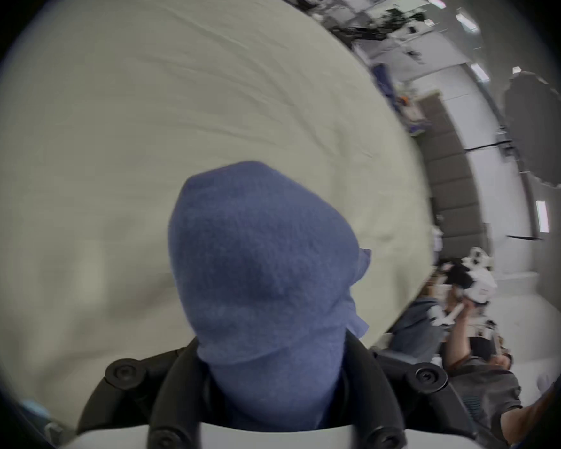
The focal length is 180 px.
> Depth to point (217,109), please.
~0.161 m
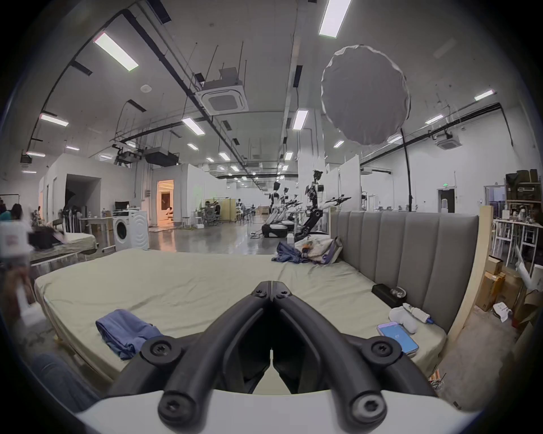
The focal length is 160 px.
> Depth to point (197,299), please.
~0.570 m
